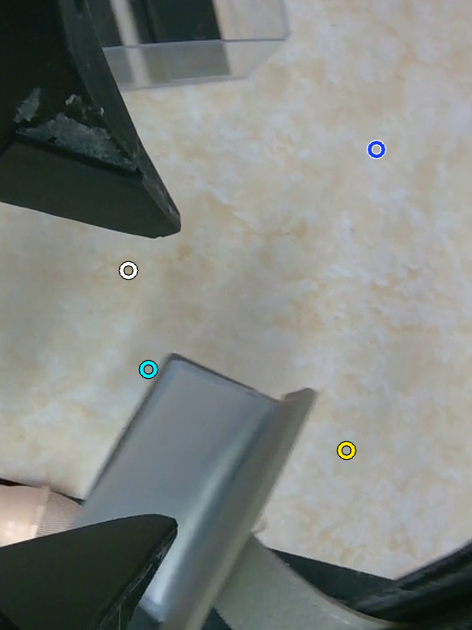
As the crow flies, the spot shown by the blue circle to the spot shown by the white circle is 10.7 inches.
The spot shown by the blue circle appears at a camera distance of 19.2 inches.
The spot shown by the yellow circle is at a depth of 18.3 inches.
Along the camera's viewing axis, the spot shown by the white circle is 14.8 inches out.
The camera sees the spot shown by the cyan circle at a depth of 15.0 inches.
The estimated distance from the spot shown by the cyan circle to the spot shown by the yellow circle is 8.5 inches.
